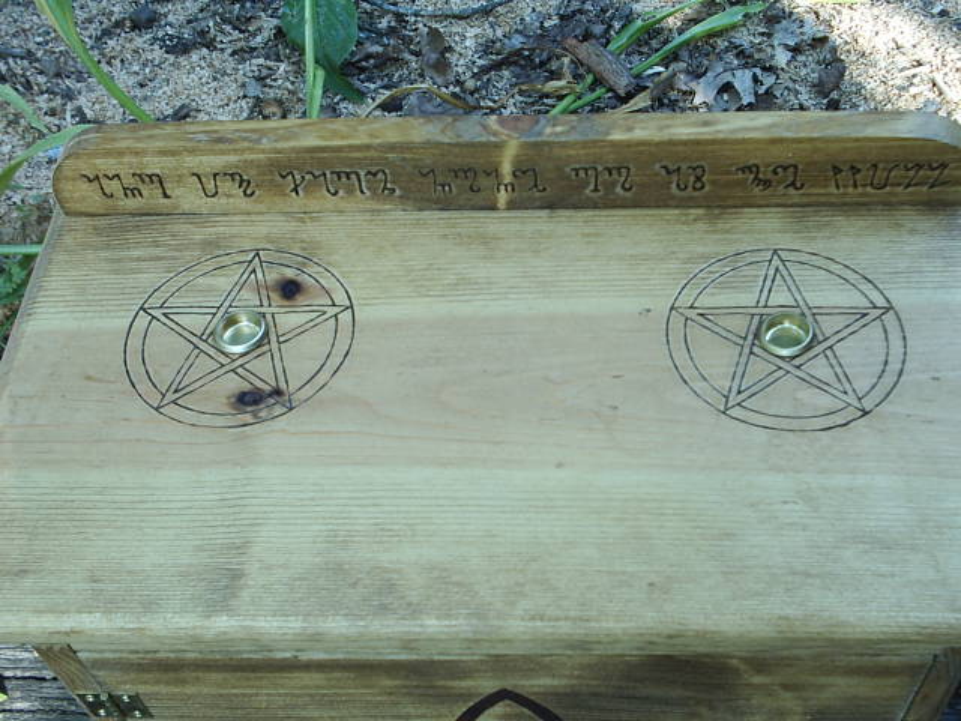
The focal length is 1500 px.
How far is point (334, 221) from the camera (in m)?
1.218
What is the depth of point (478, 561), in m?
1.027
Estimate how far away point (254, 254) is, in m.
1.201
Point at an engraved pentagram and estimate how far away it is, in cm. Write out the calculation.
Pixel: (805, 376)
Opposite edges: (667, 322), (904, 358)
Span in the image = sqrt((904 - 667)^2 + (358 - 322)^2) = 240 px
Physical span: about 18.0 cm
Distance from the camera = focal length * physical span / span in the image = 1500 * 18.0 / 240 = 112.5 cm
